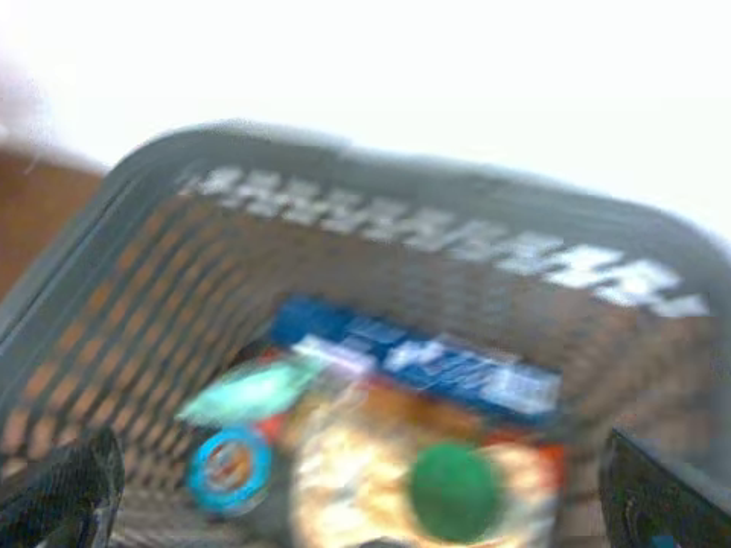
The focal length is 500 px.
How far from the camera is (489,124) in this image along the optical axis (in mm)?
428

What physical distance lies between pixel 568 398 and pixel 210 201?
36.5 centimetres

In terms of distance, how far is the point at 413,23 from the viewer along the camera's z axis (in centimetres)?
38.2

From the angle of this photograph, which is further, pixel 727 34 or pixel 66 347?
pixel 66 347

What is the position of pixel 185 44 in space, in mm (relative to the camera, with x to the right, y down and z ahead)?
(-186, -236, 504)

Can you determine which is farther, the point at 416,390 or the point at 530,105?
the point at 416,390

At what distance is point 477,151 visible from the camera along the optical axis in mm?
460

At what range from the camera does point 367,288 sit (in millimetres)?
468

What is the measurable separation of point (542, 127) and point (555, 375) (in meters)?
0.22

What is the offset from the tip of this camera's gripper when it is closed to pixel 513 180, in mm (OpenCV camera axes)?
(96, -95, 222)

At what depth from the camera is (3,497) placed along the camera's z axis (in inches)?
2.71

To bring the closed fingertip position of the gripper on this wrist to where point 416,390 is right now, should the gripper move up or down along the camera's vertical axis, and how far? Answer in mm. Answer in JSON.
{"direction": "down", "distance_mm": 68}

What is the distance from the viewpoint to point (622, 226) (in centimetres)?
28.8

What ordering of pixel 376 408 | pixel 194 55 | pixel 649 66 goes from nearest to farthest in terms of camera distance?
pixel 649 66
pixel 376 408
pixel 194 55

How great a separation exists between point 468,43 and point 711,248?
0.23 m

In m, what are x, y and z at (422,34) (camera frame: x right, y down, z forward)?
(0.045, -0.188, 0.386)

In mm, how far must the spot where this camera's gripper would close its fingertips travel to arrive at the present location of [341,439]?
379

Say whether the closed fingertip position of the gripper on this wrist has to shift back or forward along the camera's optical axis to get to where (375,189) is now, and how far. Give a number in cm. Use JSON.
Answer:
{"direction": "forward", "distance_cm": 26.0}

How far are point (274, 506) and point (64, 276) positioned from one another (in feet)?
0.92

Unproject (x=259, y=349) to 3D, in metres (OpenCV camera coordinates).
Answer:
(-0.116, 0.082, 0.540)

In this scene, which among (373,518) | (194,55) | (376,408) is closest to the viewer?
(373,518)

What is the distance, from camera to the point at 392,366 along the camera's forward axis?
445mm

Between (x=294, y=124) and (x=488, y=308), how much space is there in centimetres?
28.9

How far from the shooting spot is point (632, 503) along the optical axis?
7.6 cm

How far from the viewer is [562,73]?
36.6cm

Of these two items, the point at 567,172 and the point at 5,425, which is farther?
the point at 567,172
